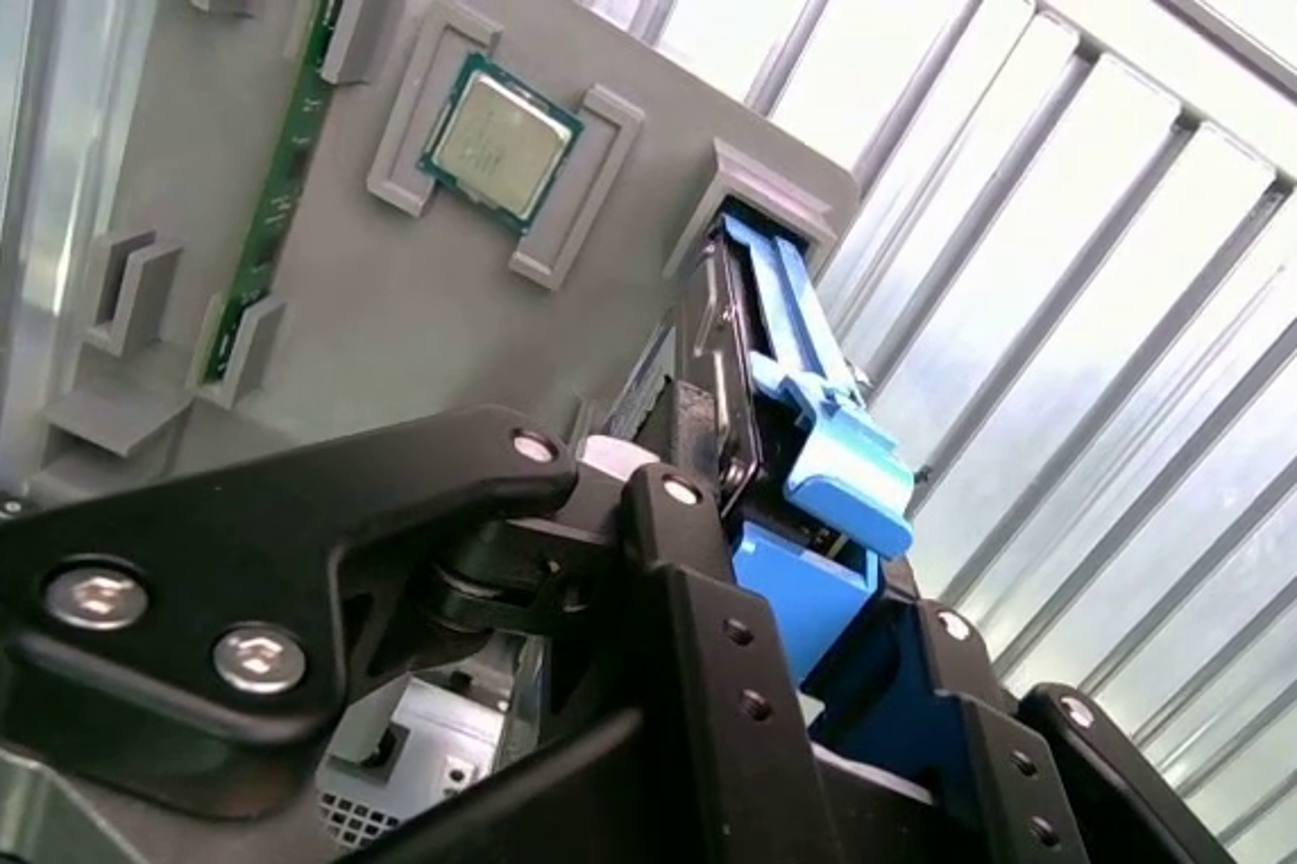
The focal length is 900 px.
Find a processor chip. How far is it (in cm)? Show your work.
Pixel: (502, 141)
Edges: (445, 109), (555, 178)
Apparent size = sqrt((555 - 445)^2 + (178 - 109)^2) = 130 px
Real size: about 3.6 cm
Depth = focal length * real size / apparent size = 900 * 3.6 / 130 = 24.9 cm
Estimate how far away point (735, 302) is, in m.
0.189
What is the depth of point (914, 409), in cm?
32.3
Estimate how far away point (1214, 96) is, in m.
0.273
